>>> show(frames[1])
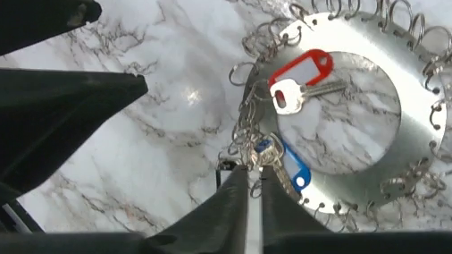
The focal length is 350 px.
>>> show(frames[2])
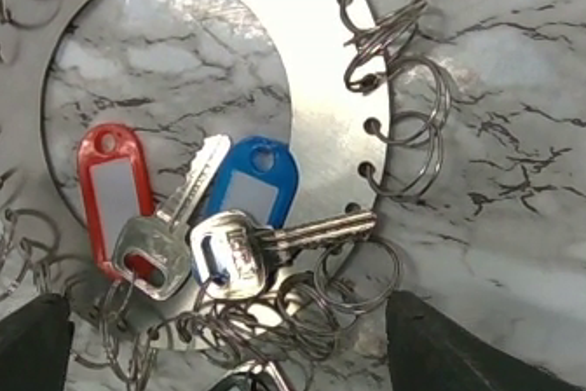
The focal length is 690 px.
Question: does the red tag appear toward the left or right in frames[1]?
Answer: right

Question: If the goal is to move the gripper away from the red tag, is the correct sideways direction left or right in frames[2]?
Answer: right

